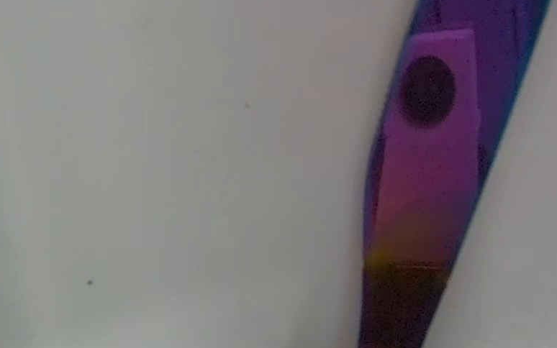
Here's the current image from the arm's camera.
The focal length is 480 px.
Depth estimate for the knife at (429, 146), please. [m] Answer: The camera is 0.077 m from the knife at (429, 146).
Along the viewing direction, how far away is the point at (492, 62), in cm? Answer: Somewhere near 7.2 cm.
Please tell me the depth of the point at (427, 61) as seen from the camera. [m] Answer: It's 0.074 m away.
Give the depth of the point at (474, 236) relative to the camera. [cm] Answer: 8.1 cm, roughly.
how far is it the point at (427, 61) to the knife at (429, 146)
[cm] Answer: roughly 1.3 cm
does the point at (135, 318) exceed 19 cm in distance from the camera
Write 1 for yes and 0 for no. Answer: 0
